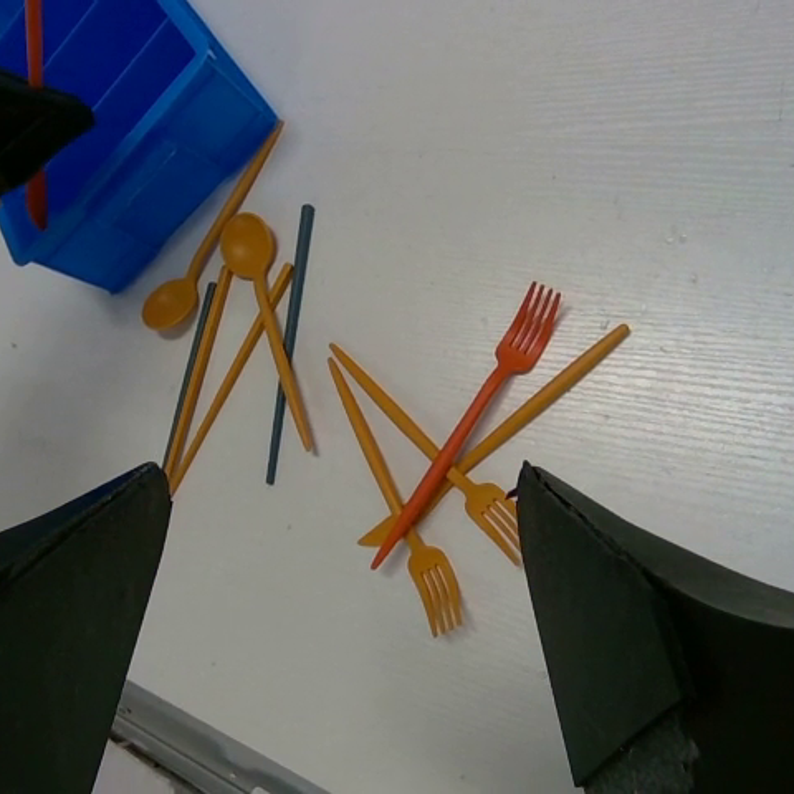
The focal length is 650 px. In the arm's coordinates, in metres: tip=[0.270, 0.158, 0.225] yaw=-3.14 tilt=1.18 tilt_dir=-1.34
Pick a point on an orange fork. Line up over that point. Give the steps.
Orange fork: at (525, 339)
Spot straight below the gripper: (550, 526)
Gap right in the image ≈ -0.006 m
Gap up in the image ≈ 0.099 m
Image right, in the arm's axes = (cos(yaw), sin(yaw)) = (cos(-3.14), sin(-3.14)) = (-1.000, -0.002)
Image up, in the arm's axes = (-sin(yaw), cos(yaw)) = (0.002, -1.000)
Move = gap right × image right + gap up × image up = -0.006 × (-1.000, -0.002) + 0.099 × (0.002, -1.000) = (0.006, -0.099) m
Goal = tip + move = (0.270, 0.158) + (0.006, -0.099) = (0.276, 0.059) m
Distance to move = √(0.006² + (-0.099)²) = 0.099 m
Lined up before moving (within 0.02 m)? 0.099 ≥ 0.02, so no
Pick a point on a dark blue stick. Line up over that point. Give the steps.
Dark blue stick: at (308, 210)
Spot straight below the gripper: (550, 526)
Gap right in the image ≈ -0.146 m
Gap up in the image ≈ 0.209 m
Image right, in the arm's axes = (cos(yaw), sin(yaw)) = (cos(-3.14), sin(-3.14)) = (-1.000, -0.002)
Image up, in the arm's axes = (-sin(yaw), cos(yaw)) = (0.002, -1.000)
Move = gap right × image right + gap up × image up = -0.146 × (-1.000, -0.002) + 0.209 × (0.002, -1.000) = (0.146, -0.209) m
Goal = tip + move = (0.270, 0.158) + (0.146, -0.209) = (0.416, -0.051) m
Distance to move = √(0.146² + (-0.209)²) = 0.255 m
Lined up before moving (within 0.02 m)? 0.255 ≥ 0.02, so no
